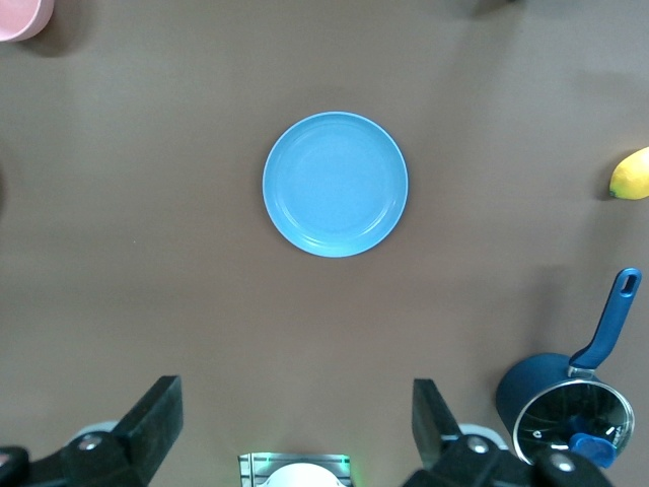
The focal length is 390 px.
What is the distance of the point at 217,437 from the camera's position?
67.9 cm

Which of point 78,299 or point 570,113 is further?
point 78,299

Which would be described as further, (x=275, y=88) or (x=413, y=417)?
(x=275, y=88)

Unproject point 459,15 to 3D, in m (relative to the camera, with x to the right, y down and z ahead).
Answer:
(0.170, -0.294, 0.498)

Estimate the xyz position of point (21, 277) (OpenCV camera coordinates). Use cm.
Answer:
(-47.4, 5.0, 60.3)

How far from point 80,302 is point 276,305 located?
310 millimetres

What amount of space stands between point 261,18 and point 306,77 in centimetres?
9.2

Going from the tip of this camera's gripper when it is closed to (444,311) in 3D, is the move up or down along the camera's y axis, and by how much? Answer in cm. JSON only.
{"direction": "down", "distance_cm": 4.4}

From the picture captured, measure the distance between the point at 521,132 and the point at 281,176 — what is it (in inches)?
13.23

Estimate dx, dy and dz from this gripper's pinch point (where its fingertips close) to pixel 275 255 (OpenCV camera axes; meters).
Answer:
(-0.067, -0.045, 0.424)

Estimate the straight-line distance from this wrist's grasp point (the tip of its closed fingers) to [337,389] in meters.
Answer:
0.52

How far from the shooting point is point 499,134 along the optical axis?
536 millimetres

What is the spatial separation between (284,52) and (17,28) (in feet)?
1.11

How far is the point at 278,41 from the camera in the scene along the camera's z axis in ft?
1.67

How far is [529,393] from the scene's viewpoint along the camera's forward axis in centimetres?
57.1

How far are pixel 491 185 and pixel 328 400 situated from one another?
42.7 cm

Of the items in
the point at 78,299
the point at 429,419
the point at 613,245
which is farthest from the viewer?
the point at 78,299

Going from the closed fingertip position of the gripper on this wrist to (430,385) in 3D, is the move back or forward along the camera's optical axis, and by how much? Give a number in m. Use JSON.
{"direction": "back", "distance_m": 0.024}

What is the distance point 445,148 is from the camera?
0.54m

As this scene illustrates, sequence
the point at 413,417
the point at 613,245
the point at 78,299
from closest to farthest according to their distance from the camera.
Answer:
the point at 413,417 < the point at 613,245 < the point at 78,299

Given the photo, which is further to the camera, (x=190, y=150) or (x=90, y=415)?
(x=90, y=415)

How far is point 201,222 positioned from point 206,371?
0.25m

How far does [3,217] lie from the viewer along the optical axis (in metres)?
0.58

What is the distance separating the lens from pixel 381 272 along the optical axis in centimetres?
59.3

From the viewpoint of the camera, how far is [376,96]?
0.53 m

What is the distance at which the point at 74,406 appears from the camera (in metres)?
0.67

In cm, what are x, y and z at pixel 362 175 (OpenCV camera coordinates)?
(4.9, -9.8, 54.9)
